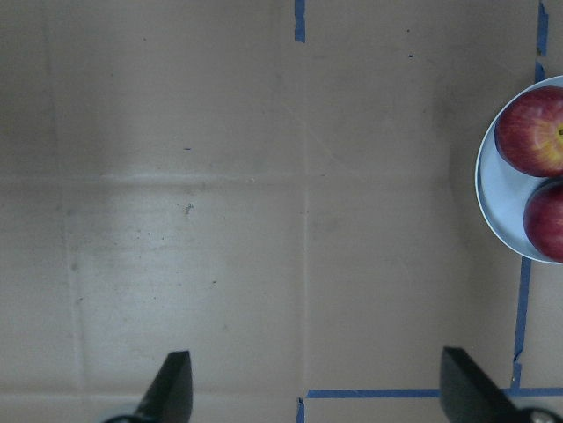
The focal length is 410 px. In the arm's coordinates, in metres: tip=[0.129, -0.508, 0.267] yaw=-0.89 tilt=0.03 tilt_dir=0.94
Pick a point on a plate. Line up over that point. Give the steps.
Plate: pixel (495, 189)
Where the gripper would land: (298, 247)
Gap right in the image ~ 0.197 m
Gap up in the image ~ 0.056 m
Image right, in the arm's axes = (cos(yaw), sin(yaw)) = (cos(-0.89), sin(-0.89)) = (0.629, -0.777)
Image up, in the arm's axes = (-sin(yaw), cos(yaw)) = (0.777, 0.629)
Move = gap right * image right + gap up * image up = 0.197 * (0.629, -0.777) + 0.056 * (0.777, 0.629) = (0.167, -0.118) m
Target = tip + move = (0.129, -0.508) + (0.167, -0.118) = (0.296, -0.626) m
Length of the move = sqrt(0.167**2 + (-0.118)**2) = 0.204 m
Already lined up (within 0.02 m)? 0.204 >= 0.02, so no
